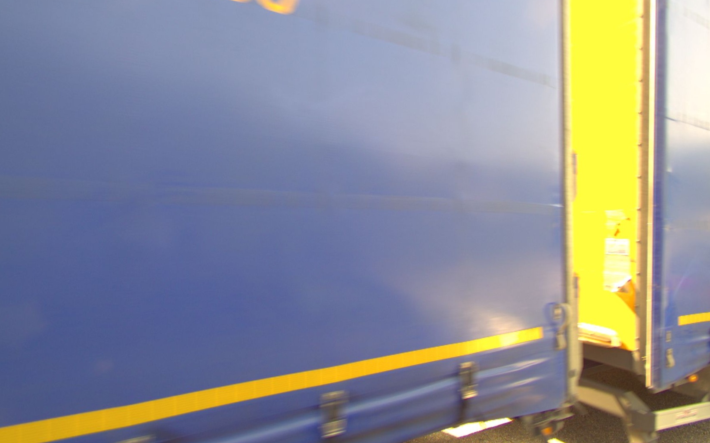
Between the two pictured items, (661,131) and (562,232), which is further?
(661,131)

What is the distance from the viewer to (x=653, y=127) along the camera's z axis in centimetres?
271

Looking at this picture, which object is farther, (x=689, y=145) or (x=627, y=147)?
(x=627, y=147)

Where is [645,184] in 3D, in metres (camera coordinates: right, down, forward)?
(2.10, -0.24, 2.75)

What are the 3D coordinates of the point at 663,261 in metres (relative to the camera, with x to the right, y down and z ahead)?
(2.16, 0.26, 2.64)

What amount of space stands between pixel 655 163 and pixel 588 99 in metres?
1.06

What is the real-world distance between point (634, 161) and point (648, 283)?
2.67 feet

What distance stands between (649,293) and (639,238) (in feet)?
1.20

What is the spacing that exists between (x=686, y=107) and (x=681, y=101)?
0.06 metres

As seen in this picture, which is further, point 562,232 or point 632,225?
point 632,225

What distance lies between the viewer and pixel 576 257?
2028mm

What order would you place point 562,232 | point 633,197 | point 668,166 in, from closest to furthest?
point 562,232
point 668,166
point 633,197

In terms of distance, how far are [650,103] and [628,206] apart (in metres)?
0.68

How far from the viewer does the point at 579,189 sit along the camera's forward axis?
2071mm

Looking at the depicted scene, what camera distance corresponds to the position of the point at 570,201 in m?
2.02

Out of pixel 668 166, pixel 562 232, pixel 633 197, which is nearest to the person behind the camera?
pixel 562 232

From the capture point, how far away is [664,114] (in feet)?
8.72

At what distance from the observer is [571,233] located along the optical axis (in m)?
2.04

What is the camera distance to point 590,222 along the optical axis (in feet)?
6.85

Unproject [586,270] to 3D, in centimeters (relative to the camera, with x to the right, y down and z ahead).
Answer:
(126, 24, 206)

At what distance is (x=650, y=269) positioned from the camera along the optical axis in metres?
2.81

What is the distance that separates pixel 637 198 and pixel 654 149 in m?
0.33

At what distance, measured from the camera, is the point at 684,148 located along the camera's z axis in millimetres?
2482
